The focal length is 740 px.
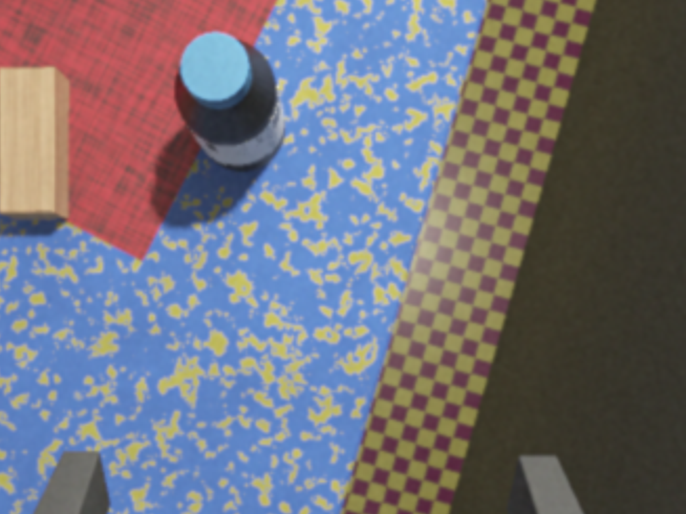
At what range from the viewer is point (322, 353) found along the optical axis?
42.6 cm

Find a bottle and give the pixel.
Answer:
[229,101]

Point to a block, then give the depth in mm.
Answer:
[34,143], 411 mm

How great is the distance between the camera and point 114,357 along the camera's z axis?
0.424 metres

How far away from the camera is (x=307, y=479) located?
41.9 cm

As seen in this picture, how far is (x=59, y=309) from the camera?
0.426 metres

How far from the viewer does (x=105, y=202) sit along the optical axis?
1.418ft
